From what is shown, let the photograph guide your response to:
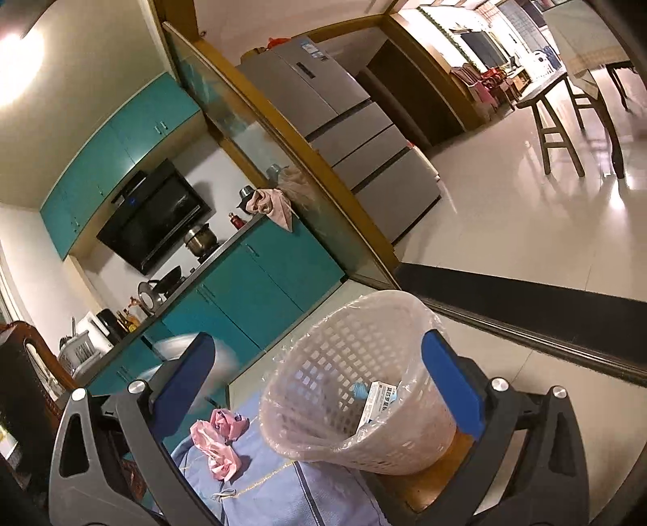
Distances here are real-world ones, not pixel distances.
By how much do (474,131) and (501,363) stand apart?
368.3 cm

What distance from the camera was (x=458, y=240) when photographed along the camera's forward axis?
1.238m

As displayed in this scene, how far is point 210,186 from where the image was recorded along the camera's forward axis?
2.047 meters

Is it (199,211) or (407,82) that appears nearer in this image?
(199,211)

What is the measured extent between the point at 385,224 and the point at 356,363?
145.3 cm

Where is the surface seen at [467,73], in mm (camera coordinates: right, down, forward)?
(2369, -3038, 2601)

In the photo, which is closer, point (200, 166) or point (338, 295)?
point (338, 295)

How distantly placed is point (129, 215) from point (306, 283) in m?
1.592

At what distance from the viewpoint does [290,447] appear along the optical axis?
0.718 ft

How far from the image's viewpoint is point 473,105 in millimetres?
2713

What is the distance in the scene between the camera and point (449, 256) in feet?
3.950

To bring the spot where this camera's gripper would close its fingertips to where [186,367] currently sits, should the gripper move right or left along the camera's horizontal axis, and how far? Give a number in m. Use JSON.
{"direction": "left", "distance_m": 0.055}

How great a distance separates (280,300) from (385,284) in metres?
0.824

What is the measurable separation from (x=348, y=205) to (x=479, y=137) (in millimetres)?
2521

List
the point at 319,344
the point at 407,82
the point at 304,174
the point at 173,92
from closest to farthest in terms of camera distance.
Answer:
the point at 319,344 → the point at 304,174 → the point at 173,92 → the point at 407,82

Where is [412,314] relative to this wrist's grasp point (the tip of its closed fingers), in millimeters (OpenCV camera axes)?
(117, 30, 168)

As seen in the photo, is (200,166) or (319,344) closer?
(319,344)

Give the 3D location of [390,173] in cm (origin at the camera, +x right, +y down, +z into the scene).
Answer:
(53.1, -67.0, 173.9)

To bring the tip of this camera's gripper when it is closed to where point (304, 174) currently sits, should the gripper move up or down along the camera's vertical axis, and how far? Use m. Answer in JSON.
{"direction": "up", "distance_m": 0.429}

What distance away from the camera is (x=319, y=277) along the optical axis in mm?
1837

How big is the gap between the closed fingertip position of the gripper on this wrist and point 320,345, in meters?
0.336

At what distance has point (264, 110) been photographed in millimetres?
1188

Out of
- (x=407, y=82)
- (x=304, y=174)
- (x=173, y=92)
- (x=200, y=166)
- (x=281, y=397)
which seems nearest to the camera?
(x=281, y=397)

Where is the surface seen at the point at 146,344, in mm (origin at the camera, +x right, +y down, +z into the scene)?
(-1053, 496, 1188)

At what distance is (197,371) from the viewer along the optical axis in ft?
0.300

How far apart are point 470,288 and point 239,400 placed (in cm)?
150.2

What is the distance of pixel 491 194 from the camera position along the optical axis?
4.335 ft
